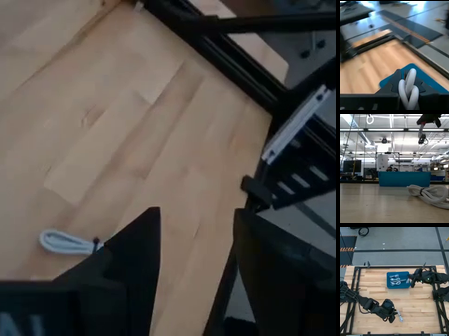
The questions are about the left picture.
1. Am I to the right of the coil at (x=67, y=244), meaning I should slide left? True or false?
True
